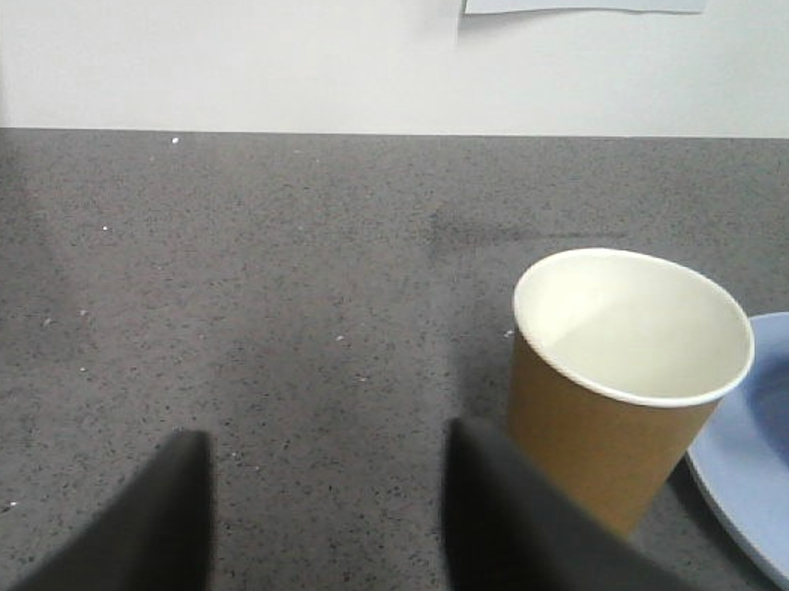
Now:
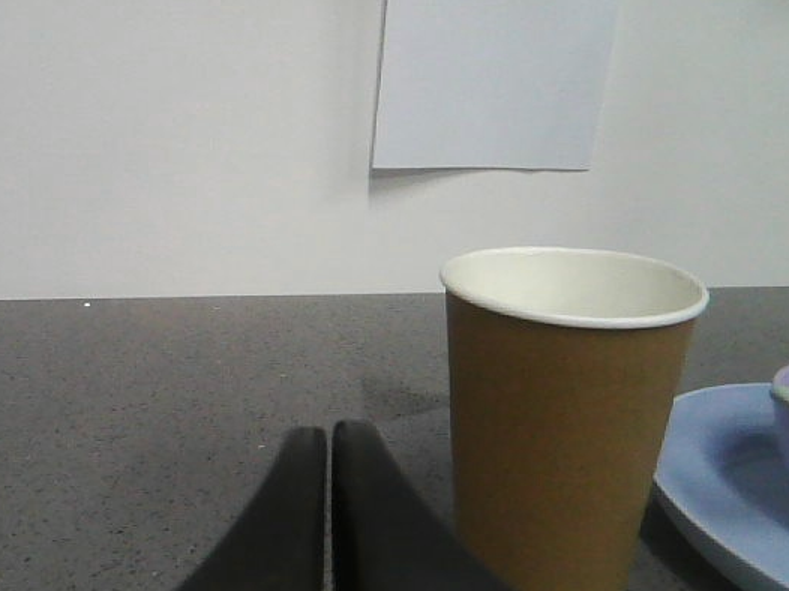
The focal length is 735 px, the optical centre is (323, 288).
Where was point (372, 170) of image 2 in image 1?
[464, 13]
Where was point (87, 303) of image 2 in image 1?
[175, 139]
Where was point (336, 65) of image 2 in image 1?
out of view
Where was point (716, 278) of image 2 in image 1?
out of view
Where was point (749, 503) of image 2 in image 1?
[763, 437]
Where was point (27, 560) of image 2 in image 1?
[158, 448]
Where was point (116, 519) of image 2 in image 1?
[223, 412]
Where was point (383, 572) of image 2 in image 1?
on the gripper
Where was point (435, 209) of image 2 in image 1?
[527, 51]
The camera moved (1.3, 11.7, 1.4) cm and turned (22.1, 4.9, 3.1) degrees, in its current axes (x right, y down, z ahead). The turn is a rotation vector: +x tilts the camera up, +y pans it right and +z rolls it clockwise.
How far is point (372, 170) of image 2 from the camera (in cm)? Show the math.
Same point in image 1: (464, 13)
Lens distortion: small
Without the rotation = (464, 13) rotated by (-22.1, -4.9, -3.1) degrees = (386, 305)
Parallax in y = 305 - 170 = 135 px
Pixels from centre = 305 - 288 = 17 px
Depth = (focal length · move down - pixels from centre · move ahead) / parallax = (735 · 11.7 - 17 · 1.4) / 135 = (8599.5 - 23.8) / 135 = 8575.7 / 135 = 63.5 cm
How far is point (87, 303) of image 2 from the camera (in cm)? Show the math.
Same point in image 1: (175, 139)
Lens distortion: small
Without the rotation = (175, 139) rotated by (-22.1, -4.9, -3.1) degrees = (107, 436)
Parallax in y = 436 - 303 = 133 px
Pixels from centre = 436 - 288 = 148 px
Depth = (focal length · move down - pixels from centre · move ahead) / parallax = (735 · 11.7 - 148 · 1.4) / 133 = (8599.5 - 207.2) / 133 = 8392.3 / 133 = 63.1 cm
